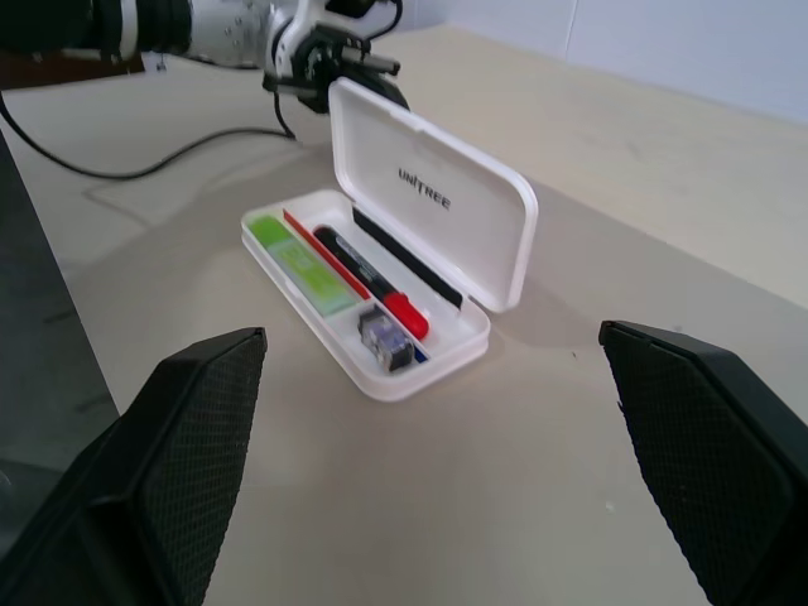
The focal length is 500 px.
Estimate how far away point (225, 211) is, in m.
0.418
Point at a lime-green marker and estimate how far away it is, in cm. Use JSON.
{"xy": [318, 283], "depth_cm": 31.8}
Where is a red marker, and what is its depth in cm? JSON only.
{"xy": [394, 299], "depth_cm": 30.2}
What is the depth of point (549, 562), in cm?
20.2
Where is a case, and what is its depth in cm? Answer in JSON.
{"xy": [450, 202], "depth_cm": 29.8}
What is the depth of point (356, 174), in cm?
37.6
